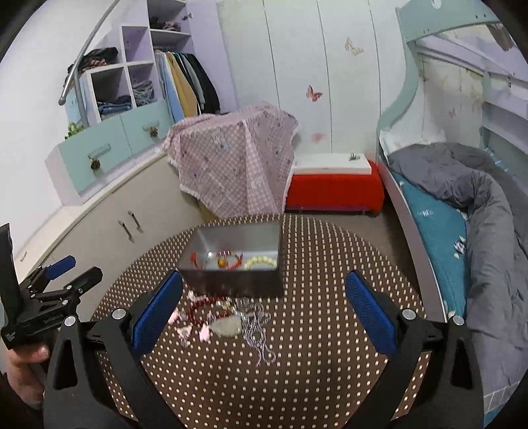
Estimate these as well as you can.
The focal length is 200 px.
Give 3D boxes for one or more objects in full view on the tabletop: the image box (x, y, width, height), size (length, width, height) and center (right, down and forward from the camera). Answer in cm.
gray metal box: [177, 221, 107, 77], [15.1, 10.1, 6.4], [-4.5, 7.1, 30.3] cm

